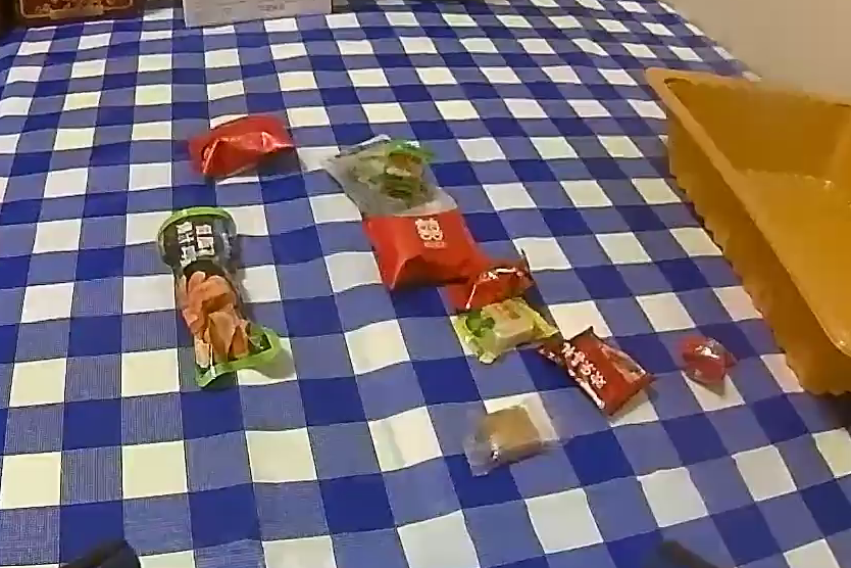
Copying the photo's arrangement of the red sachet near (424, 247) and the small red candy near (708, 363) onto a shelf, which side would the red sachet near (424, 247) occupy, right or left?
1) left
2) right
1
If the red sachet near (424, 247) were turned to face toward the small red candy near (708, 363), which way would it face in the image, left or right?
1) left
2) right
2
